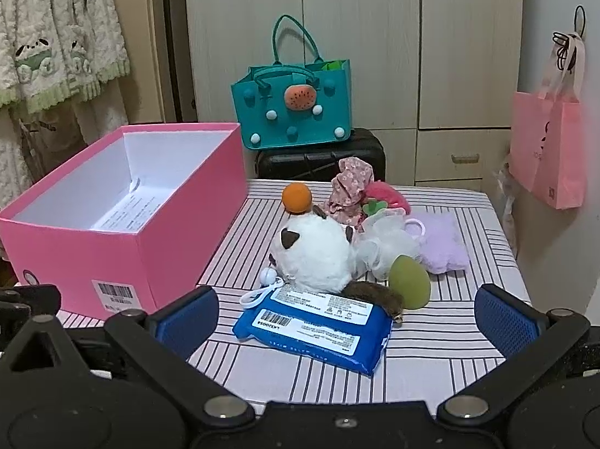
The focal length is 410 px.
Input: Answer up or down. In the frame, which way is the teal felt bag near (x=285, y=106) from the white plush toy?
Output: up
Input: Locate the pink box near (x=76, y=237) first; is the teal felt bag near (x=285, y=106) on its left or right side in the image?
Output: right
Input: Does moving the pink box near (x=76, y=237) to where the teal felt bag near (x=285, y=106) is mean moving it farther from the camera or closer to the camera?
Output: farther
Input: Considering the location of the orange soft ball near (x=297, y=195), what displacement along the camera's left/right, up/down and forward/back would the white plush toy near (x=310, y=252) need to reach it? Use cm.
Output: left 2.9, then up 5.3, then forward 15.8
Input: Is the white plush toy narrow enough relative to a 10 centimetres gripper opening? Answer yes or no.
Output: Yes
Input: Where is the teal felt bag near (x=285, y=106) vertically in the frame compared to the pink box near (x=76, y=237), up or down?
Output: up
